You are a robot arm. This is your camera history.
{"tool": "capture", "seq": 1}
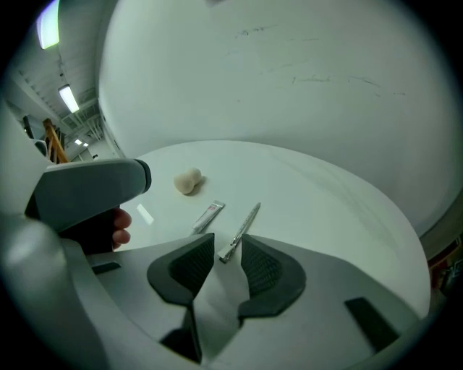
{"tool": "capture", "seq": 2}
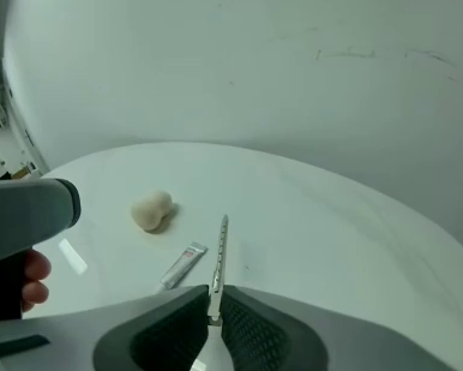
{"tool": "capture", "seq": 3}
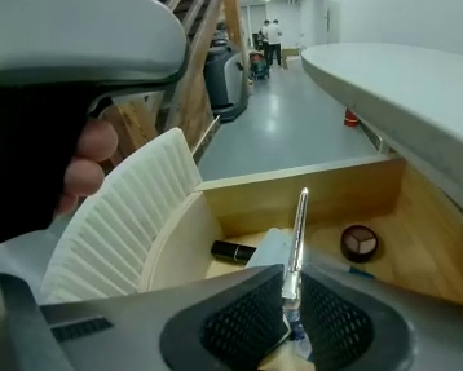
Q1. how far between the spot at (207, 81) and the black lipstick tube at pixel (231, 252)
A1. About 183.7 cm.

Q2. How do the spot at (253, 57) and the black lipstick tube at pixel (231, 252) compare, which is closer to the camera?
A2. The closer one is the black lipstick tube at pixel (231, 252).

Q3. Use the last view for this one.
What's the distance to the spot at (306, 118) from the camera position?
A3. Depth: 183.2 cm.

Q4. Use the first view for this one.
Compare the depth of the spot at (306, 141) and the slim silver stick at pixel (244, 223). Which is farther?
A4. The spot at (306, 141) is further away.

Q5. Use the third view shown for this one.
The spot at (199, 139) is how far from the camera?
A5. About 165.0 cm.

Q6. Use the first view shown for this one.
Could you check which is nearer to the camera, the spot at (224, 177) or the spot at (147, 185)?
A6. The spot at (147, 185) is closest.

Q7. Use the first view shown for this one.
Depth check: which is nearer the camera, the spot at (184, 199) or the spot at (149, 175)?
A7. Looks like the spot at (149, 175).

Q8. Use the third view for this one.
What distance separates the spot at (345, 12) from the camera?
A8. I'd estimate 140.5 cm.

